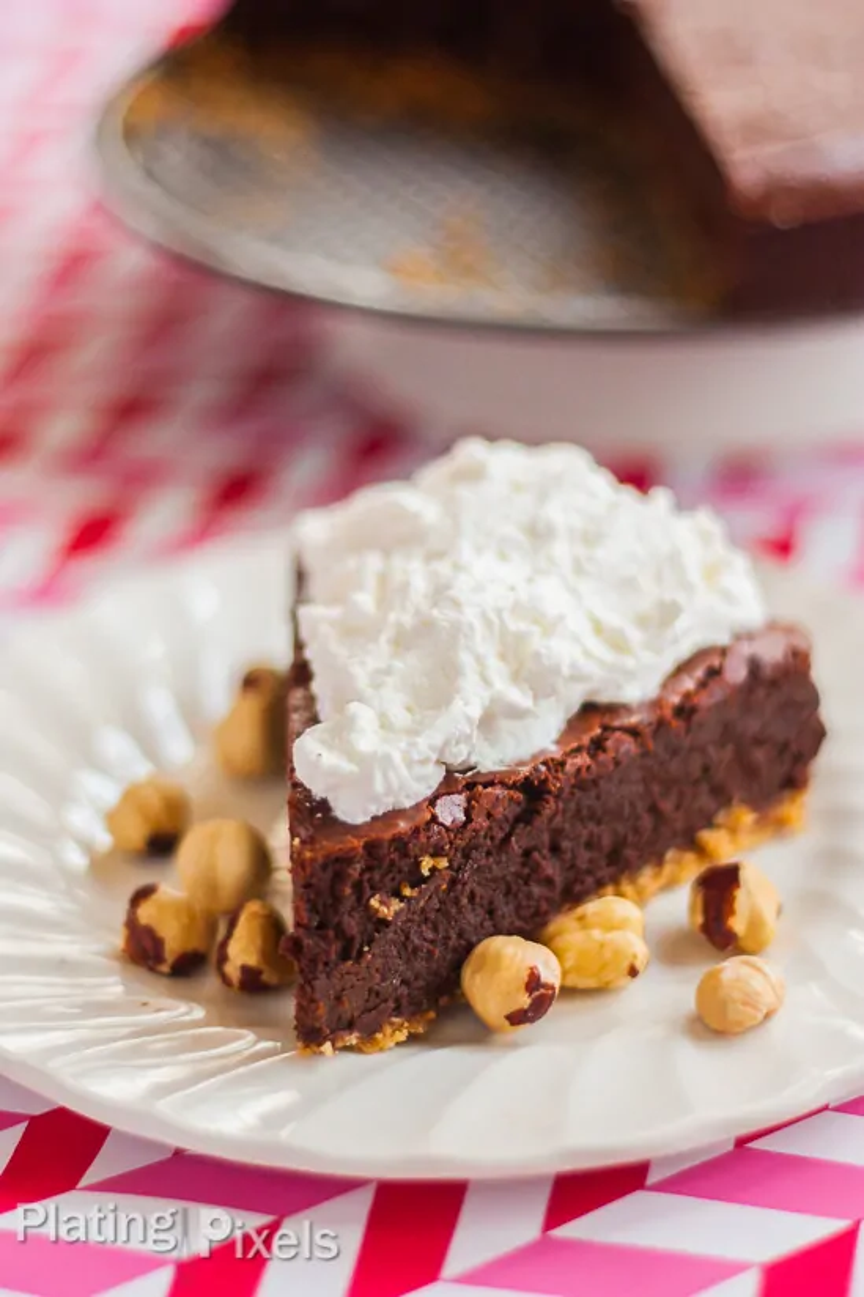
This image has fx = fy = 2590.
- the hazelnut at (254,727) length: 0.017 m.
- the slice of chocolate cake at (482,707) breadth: 0.074 m.
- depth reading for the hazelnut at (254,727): 0.398 m.
